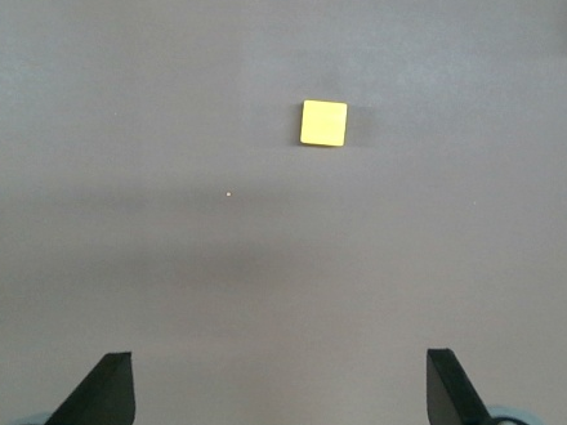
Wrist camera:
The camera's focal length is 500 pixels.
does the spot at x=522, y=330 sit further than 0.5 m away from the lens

yes

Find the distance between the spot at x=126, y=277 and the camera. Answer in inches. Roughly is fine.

26

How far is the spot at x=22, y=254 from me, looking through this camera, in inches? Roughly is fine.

26

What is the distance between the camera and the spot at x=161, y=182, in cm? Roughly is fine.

64

